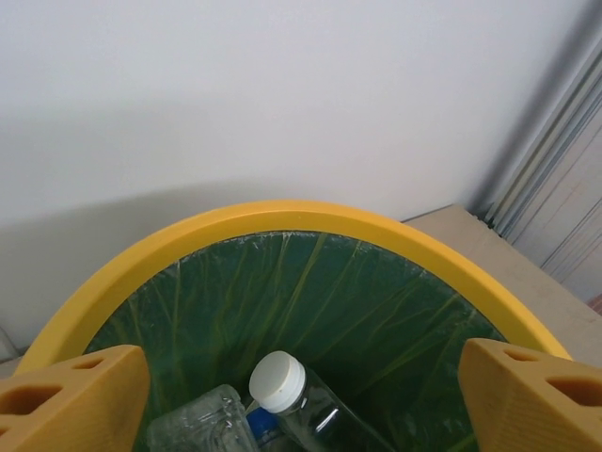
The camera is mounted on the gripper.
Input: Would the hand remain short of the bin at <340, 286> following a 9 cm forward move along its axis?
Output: Yep.
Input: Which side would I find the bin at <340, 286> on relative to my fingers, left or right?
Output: Right.
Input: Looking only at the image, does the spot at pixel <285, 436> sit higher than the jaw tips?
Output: Nope.
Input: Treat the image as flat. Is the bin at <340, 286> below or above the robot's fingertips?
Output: Above.
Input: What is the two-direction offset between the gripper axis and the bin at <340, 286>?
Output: 3.2 cm right and 10.0 cm down.
